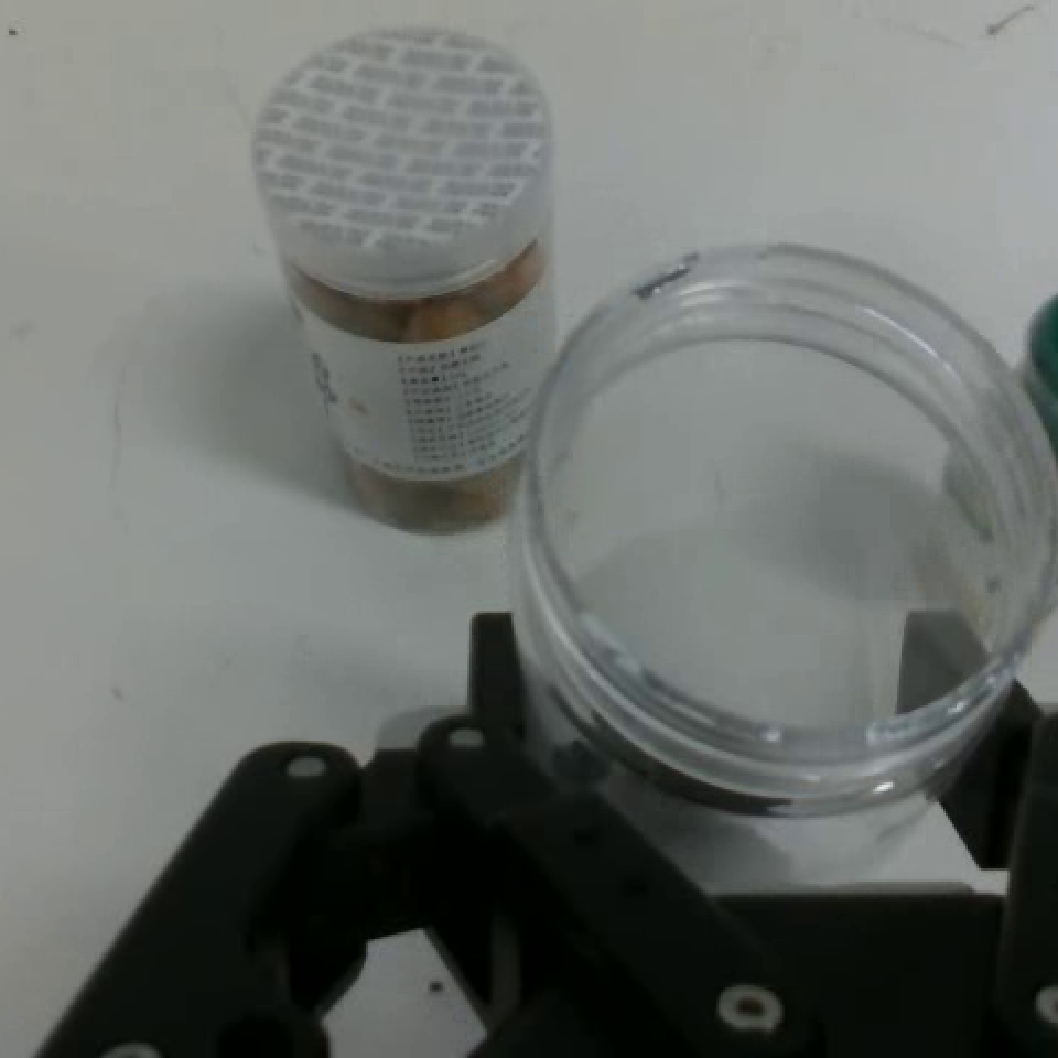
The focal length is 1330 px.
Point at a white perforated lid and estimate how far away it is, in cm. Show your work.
Position in the image: (402, 144)
Edge pixels: (254, 163), (549, 163)
Size in pixels = 549 − 254 = 295 px
Real size ≈ 6.2 cm
Depth = focal length × real size / size in pixels = 1330 × 6.2 / 295 = 28.0 cm
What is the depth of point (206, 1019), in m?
0.10
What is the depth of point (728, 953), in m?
0.10
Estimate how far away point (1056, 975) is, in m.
0.10
